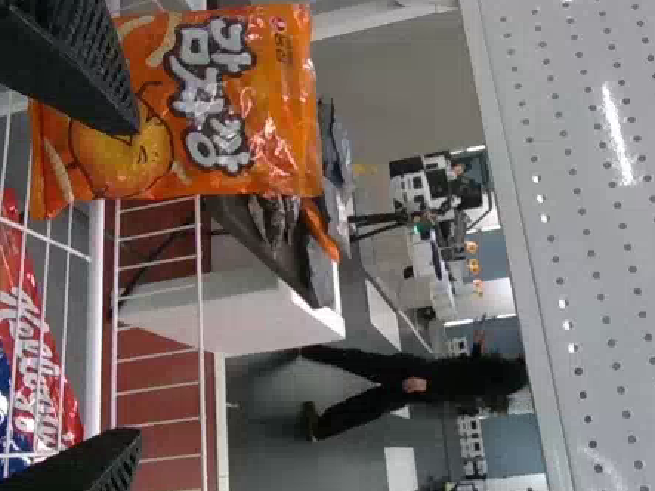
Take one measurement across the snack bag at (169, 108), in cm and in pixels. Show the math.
Actual span ≈ 13.8 cm
Endpoints: (162, 14), (177, 195)
Apparent span = √((177 − 162)² + (195 − 14)²) = 182 px
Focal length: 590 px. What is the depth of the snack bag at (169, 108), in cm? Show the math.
Distance from the camera = focal length × actual span ÷ apparent span = 590 × 13.8 ÷ 182 = 44.7 cm
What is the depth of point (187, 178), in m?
0.46
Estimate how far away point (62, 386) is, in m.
0.45
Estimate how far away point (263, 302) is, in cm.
189.8
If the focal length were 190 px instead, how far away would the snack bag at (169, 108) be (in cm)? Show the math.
Distance from the camera = focal length × actual span ÷ apparent span = 190 × 13.8 ÷ 182 = 14.4 cm
